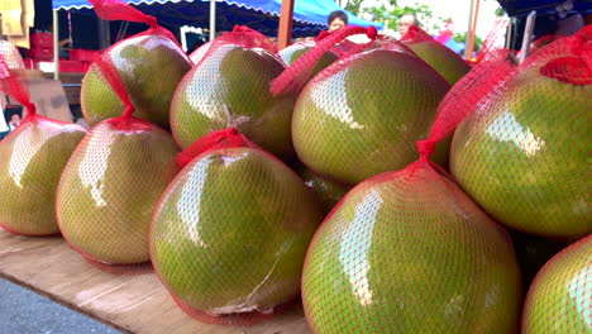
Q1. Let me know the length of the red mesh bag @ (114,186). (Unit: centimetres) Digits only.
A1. 23.0

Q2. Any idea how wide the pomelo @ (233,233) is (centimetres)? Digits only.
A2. 15.8

